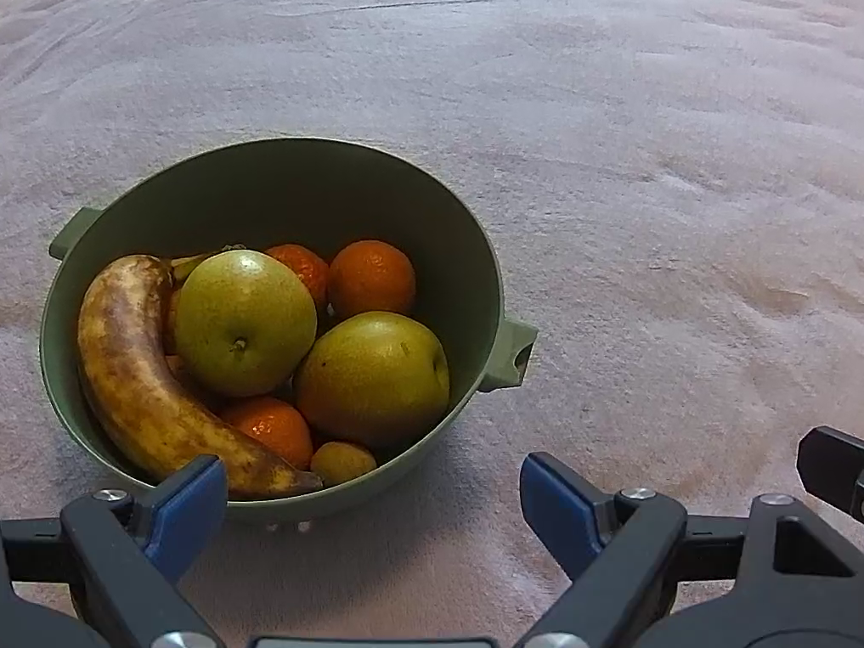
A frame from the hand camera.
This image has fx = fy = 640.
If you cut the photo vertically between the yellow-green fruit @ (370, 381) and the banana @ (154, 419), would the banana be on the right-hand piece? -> no
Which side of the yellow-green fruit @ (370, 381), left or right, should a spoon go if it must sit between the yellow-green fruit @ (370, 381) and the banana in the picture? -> left
